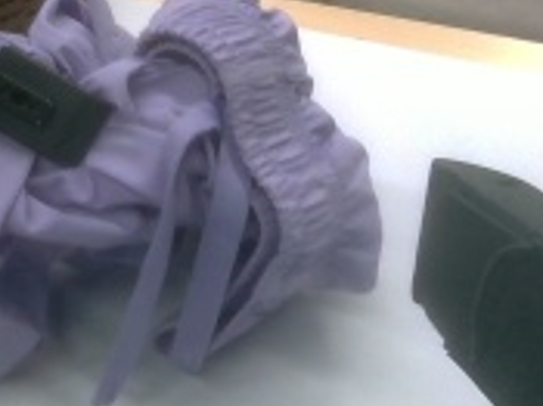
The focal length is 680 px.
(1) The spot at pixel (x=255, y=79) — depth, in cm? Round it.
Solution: 22
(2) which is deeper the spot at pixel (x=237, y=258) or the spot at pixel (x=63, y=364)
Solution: spot at pixel (x=63, y=364)
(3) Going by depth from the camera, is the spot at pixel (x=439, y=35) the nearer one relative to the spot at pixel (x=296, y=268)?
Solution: no
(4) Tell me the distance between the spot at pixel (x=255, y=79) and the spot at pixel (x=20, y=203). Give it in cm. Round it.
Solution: 8
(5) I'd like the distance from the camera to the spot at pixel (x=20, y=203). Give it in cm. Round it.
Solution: 19
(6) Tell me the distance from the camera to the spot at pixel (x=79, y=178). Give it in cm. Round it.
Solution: 20
